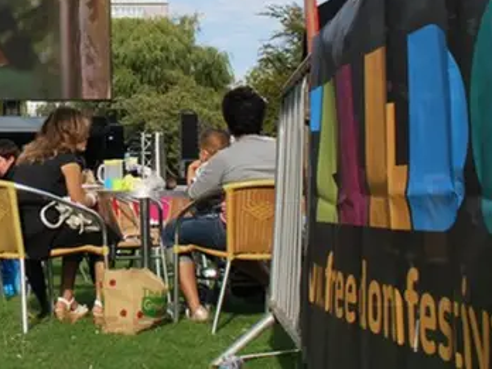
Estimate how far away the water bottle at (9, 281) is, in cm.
812.5
